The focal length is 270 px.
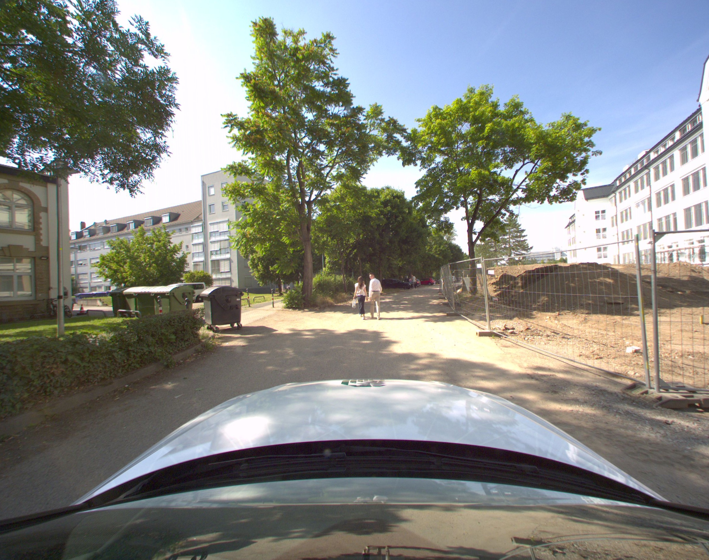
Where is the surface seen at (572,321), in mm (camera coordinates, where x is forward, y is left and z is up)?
(8014, -6435, -1277)

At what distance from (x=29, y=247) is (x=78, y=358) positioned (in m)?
17.7

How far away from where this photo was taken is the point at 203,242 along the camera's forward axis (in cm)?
4468

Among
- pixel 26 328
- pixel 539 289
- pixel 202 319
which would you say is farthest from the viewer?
pixel 539 289

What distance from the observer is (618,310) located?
9.27 m

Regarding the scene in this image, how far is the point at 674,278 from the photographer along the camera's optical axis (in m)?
14.2

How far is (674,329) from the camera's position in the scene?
6.21m

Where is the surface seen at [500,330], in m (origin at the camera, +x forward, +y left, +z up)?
(6.61, -3.51, -1.28)

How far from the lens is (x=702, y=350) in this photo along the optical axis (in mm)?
4453

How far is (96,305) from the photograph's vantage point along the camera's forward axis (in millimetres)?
27214

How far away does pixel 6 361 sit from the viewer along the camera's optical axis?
9.08ft

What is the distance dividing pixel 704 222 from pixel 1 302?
2400 inches

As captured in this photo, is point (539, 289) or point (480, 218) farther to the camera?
point (480, 218)

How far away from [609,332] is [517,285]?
10.0 m

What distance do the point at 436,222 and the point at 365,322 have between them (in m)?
11.3

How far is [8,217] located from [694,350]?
26.2m

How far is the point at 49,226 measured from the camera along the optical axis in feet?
48.3

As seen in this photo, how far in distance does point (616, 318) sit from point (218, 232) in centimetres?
4774

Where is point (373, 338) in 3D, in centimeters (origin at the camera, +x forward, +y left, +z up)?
(682, -37, -152)

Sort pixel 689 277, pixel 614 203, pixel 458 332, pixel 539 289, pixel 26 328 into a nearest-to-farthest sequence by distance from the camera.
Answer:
pixel 458 332 < pixel 26 328 < pixel 539 289 < pixel 689 277 < pixel 614 203

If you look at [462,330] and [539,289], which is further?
[539,289]

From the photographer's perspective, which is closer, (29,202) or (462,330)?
(462,330)

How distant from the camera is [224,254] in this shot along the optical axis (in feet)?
141
